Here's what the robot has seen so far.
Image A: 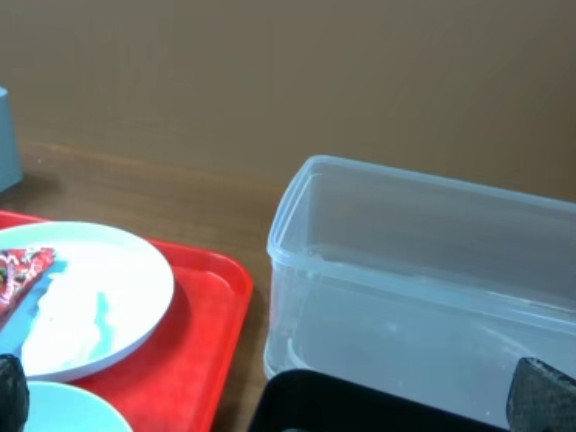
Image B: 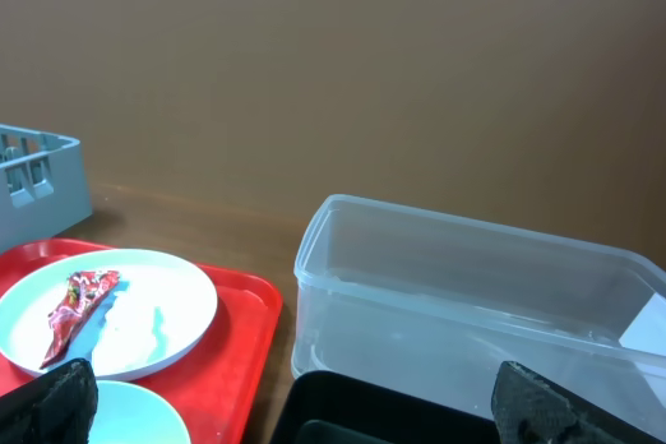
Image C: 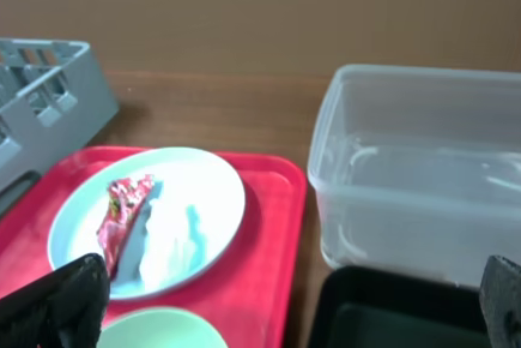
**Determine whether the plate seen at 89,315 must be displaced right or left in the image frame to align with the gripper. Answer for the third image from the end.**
right

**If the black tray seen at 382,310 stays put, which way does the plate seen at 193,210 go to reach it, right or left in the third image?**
right

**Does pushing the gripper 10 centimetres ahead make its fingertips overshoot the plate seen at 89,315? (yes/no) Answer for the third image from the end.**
No.

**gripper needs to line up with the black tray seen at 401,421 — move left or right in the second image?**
right

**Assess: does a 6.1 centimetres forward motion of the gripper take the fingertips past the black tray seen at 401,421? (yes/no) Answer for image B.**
No.

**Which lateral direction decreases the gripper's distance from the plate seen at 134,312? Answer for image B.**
left

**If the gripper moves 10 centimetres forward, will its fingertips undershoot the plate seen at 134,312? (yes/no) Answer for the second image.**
Yes.

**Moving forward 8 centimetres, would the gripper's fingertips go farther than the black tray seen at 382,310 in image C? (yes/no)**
No.

